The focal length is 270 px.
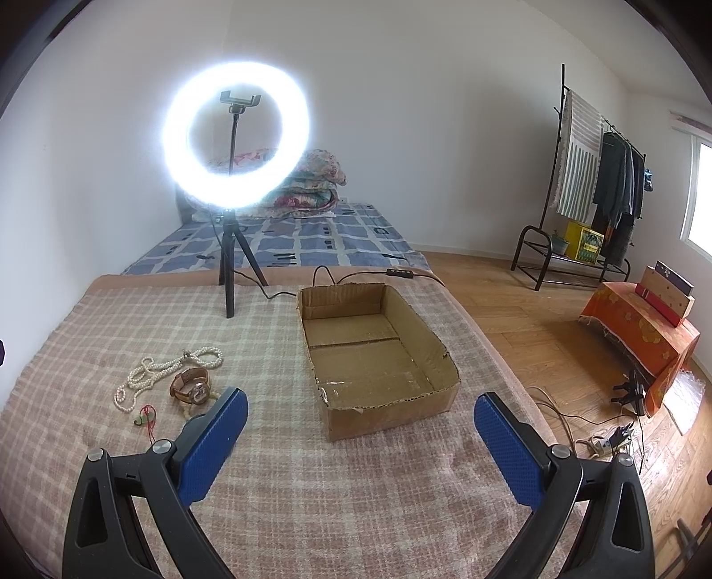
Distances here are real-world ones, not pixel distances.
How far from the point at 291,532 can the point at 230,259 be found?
45.5cm

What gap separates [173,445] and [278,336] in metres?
0.386

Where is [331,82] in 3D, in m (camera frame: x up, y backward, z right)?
(1.361, -1.219, -0.161)

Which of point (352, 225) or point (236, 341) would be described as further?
point (352, 225)

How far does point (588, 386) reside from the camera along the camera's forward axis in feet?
2.657

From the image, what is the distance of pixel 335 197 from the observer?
3.885 feet

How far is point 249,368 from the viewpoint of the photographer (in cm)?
37.1

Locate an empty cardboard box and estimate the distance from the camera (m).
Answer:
(374, 356), 0.416 m

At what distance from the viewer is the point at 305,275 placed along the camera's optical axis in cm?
64.3

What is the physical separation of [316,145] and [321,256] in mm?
1057

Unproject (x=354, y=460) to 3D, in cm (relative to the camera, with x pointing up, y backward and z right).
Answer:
(-16.7, -27.1, -0.4)

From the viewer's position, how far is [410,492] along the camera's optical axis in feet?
0.782

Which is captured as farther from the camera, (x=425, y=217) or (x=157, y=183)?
(x=425, y=217)

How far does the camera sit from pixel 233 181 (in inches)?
16.05

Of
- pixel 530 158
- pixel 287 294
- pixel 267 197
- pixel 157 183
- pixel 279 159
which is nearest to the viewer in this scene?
pixel 279 159

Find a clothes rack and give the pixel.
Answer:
(592, 187)

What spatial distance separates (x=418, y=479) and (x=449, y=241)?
1.882 m

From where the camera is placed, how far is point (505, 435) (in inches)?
3.06

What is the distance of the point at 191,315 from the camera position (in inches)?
18.30
